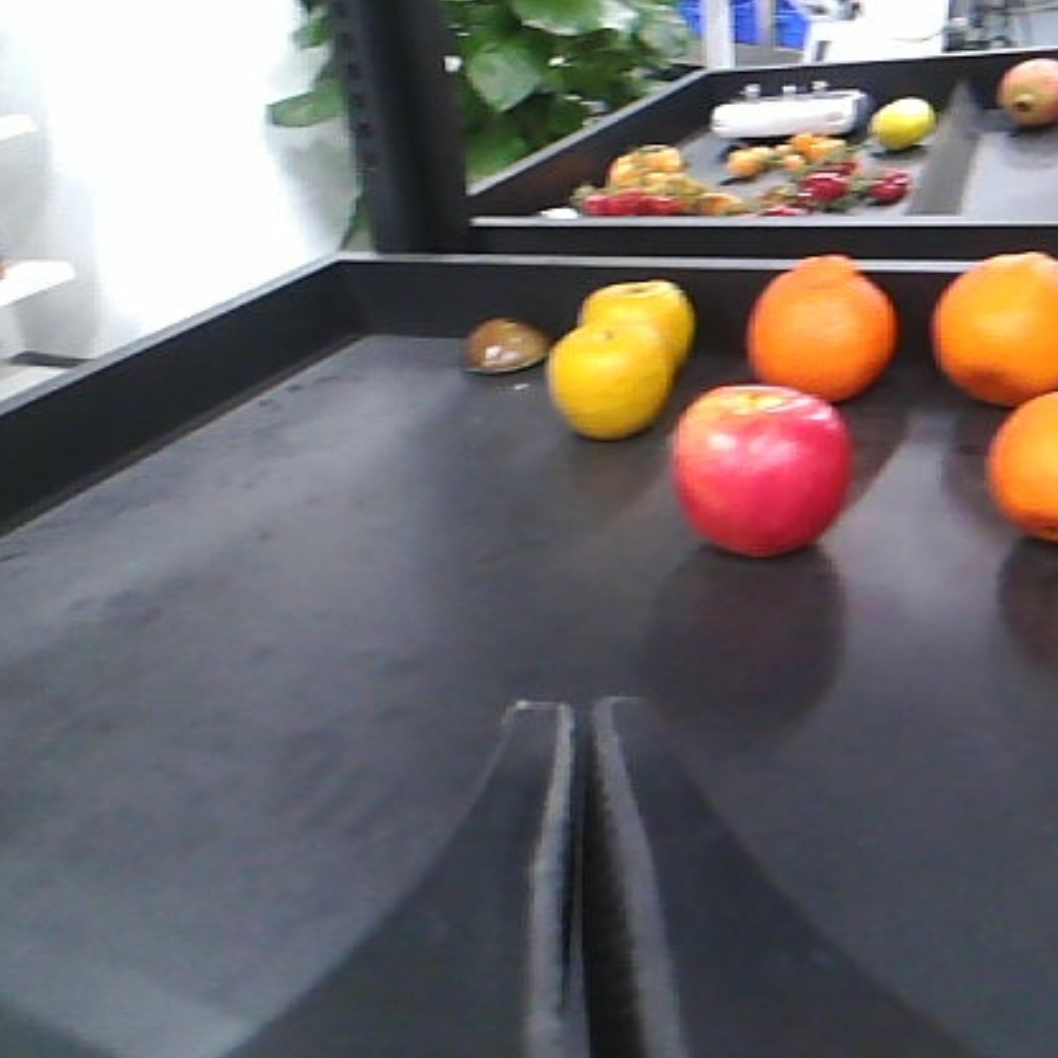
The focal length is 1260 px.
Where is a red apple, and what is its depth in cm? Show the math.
Position in the image: (761, 451)
Endpoints: (675, 470), (850, 470)
Apparent span = 850 - 675 = 175 px
Physical span ≈ 9.1 cm
Depth = focal length * physical span / apparent span = 1260 * 9.1 / 175 = 65.5 cm
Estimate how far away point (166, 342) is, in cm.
99.5
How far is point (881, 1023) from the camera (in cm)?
6.8
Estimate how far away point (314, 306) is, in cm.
105.8
